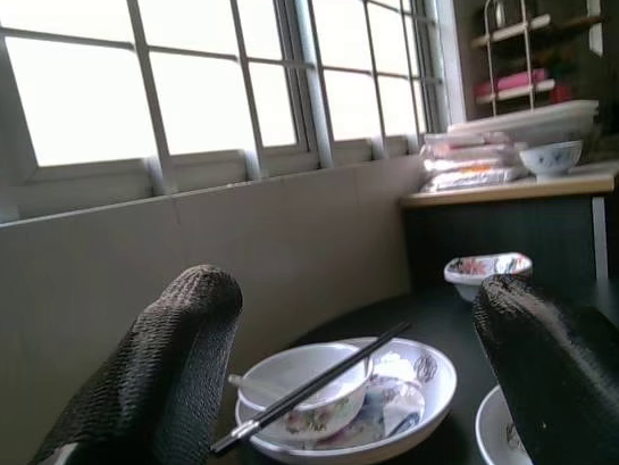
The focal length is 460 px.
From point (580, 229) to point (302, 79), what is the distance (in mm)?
588

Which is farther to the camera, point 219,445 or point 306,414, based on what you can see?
point 306,414

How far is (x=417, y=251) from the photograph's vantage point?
0.993 metres

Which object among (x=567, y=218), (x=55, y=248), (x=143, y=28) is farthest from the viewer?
(x=567, y=218)

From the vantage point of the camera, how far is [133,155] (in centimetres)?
63.5

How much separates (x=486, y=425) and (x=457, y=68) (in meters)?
1.184

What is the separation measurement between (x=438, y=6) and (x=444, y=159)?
1.890 feet

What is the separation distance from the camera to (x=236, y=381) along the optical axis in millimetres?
447

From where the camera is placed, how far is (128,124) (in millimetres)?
631

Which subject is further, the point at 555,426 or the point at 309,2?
the point at 309,2

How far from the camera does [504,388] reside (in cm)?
8.9

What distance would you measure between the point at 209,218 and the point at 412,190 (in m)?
0.564

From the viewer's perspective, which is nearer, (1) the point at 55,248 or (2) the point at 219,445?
(2) the point at 219,445

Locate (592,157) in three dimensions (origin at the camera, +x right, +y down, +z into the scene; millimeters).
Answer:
(679, -180, 1078)

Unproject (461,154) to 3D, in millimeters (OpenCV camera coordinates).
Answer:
(332, -171, 997)

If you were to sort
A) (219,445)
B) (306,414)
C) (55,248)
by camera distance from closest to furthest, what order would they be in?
(219,445) < (306,414) < (55,248)

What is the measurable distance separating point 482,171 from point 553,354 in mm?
957

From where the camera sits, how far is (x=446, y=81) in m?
1.351

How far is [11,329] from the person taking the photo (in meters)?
0.436

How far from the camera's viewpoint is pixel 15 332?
43.7 cm

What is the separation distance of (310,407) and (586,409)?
35.0cm

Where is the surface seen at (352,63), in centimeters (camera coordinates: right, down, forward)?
(9.7, -37.7, 103.3)

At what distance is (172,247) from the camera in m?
0.567
